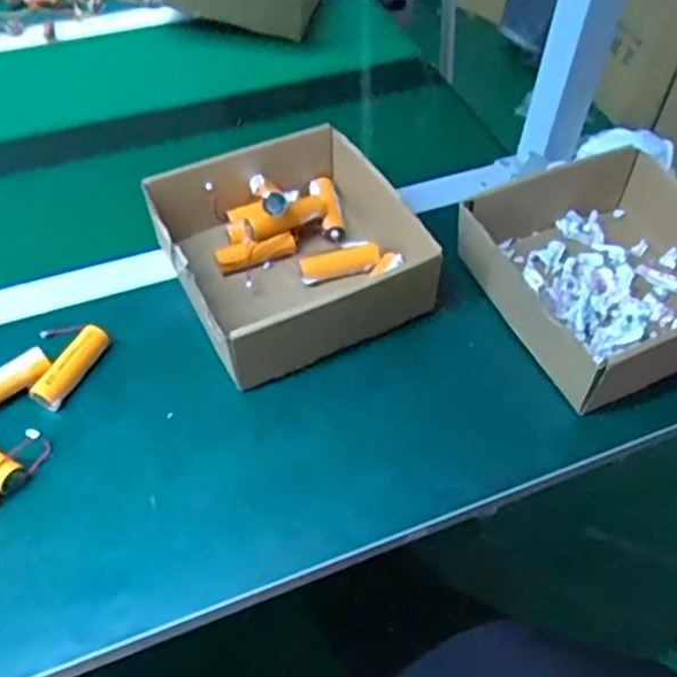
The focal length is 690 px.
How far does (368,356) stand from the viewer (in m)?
0.556

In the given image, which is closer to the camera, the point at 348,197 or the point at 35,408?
the point at 35,408

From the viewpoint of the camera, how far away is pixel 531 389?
552mm

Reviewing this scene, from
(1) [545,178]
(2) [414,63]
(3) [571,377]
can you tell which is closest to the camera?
(3) [571,377]

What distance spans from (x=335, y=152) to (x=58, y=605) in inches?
17.59

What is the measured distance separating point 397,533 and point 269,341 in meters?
0.167

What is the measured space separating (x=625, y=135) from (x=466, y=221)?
22.3 cm

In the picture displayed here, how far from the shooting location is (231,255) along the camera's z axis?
0.619m

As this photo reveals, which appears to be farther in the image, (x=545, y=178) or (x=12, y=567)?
(x=545, y=178)

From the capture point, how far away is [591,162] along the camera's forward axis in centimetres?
63.3

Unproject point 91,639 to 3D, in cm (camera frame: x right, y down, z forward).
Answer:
(-15.7, 19.1, 43.6)

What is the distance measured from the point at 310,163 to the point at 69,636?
452 mm

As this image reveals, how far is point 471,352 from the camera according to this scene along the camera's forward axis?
57.2 centimetres

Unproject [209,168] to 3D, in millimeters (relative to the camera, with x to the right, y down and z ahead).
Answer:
(-116, -153, 634)

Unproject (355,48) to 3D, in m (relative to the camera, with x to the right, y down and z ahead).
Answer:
(0.028, -0.448, 1.085)

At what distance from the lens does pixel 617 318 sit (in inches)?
22.41

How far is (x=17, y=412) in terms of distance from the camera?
53.8 cm

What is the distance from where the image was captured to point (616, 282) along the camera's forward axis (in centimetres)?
60.4

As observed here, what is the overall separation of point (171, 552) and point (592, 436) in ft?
1.055

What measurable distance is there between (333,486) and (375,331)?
0.453 feet

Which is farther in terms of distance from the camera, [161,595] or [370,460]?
[370,460]

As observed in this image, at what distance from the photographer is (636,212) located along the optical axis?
0.673 metres

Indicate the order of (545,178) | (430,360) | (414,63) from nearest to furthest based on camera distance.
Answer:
1. (430,360)
2. (545,178)
3. (414,63)
